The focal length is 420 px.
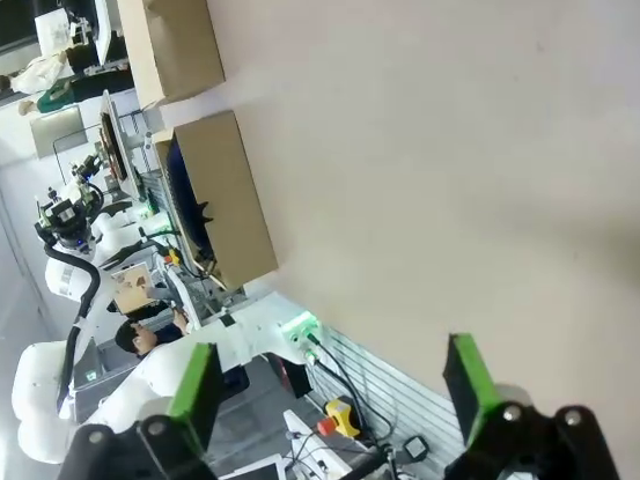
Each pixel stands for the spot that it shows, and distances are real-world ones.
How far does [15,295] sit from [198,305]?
3259 mm

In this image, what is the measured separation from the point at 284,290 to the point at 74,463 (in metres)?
0.556

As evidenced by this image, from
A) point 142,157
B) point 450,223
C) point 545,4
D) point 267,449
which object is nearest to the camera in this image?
point 545,4

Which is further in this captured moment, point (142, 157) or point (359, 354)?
point (142, 157)

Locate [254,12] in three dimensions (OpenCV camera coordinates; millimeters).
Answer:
(-69, -243, 395)

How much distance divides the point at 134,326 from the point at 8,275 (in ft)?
8.569

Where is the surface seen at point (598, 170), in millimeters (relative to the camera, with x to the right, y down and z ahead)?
(143, -35, 178)

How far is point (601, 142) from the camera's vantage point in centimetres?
17.1

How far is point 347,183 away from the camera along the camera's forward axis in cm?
37.8

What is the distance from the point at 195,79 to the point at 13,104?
5978 millimetres

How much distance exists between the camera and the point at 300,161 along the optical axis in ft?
1.434

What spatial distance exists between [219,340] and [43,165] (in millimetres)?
5629

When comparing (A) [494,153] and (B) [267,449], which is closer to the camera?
(A) [494,153]

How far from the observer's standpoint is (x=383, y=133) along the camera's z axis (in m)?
0.312

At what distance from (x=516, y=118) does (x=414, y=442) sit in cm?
70.6

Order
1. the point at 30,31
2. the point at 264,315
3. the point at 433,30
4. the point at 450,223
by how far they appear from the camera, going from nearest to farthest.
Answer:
the point at 433,30, the point at 450,223, the point at 264,315, the point at 30,31

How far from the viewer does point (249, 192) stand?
568 millimetres

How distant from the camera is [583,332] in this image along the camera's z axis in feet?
0.716

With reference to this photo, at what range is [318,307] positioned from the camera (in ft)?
1.784

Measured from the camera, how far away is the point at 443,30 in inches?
8.83

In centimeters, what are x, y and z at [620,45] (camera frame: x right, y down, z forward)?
(13.9, -8.9, 14.1)

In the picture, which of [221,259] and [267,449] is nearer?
[221,259]

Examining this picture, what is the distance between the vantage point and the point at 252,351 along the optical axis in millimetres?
860
